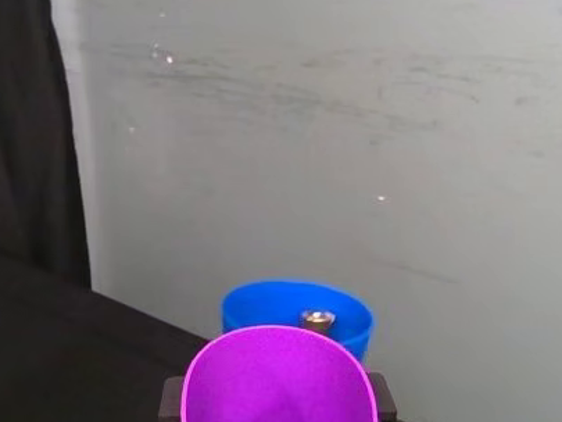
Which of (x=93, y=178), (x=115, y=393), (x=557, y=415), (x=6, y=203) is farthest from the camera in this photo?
(x=93, y=178)

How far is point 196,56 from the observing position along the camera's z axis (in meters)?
0.738

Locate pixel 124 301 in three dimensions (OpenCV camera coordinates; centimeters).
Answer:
(-30.2, 17.5, 102.9)

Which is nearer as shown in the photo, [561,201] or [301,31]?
[561,201]

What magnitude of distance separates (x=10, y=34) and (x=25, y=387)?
21.41 inches

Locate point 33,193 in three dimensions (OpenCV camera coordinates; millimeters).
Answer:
(-398, -28, 850)

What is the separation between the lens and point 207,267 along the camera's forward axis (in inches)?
34.76

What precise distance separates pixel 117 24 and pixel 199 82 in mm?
161

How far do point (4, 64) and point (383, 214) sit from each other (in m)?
0.576

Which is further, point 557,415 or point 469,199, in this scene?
point 557,415

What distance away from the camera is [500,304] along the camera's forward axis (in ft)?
2.178

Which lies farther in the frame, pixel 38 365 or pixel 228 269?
pixel 228 269

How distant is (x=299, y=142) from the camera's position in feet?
2.339

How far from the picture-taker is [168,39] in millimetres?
751

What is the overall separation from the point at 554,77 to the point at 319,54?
248mm

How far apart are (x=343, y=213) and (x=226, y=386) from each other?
568 millimetres

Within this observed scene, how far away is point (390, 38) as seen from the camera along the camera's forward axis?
1.999ft

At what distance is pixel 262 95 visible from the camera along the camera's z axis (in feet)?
2.336

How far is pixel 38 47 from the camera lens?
30.44 inches

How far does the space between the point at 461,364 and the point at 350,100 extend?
1.202 ft

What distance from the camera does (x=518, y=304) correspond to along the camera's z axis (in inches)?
25.69

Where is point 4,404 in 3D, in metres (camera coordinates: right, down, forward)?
(-0.217, 0.153, 0.409)

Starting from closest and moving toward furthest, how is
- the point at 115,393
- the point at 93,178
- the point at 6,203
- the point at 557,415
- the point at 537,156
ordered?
1. the point at 115,393
2. the point at 537,156
3. the point at 557,415
4. the point at 6,203
5. the point at 93,178
